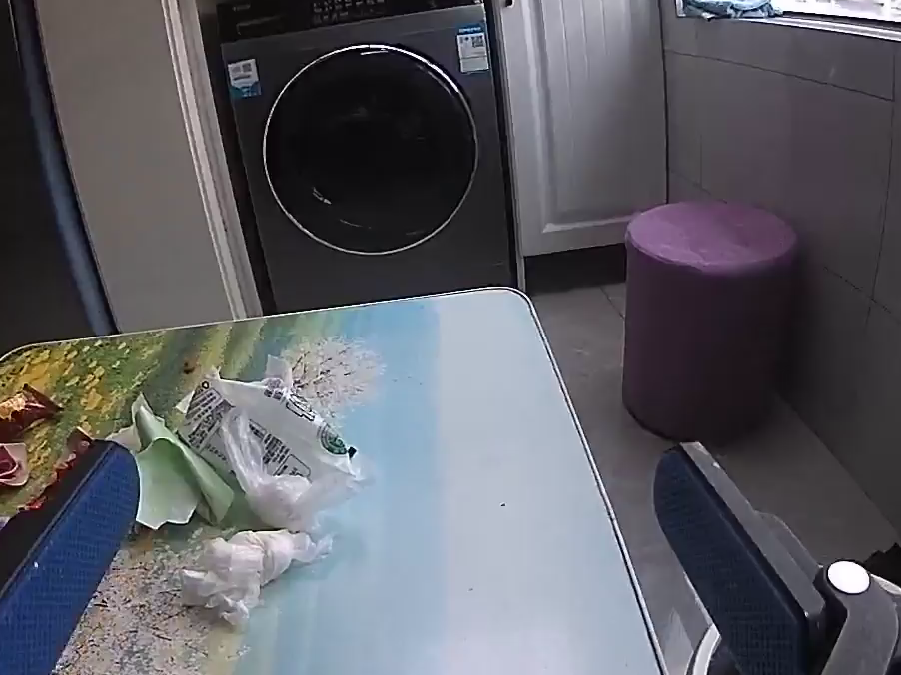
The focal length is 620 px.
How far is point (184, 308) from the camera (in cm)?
141.8
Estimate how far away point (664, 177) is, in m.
1.448
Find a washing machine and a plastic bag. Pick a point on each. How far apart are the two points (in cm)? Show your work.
Washing machine: at (360, 87), depth ≈ 129.2 cm
Plastic bag: at (233, 573), depth ≈ 28.9 cm
Difference in the image plane ≈ 55.8 cm
Depth difference = 129.2 − 28.9 = 100.3 cm
Total distance = √(difference in the image plane² + depth difference²) = √(55.8² + 100.3²) = 114.8 cm
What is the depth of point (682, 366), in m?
0.918
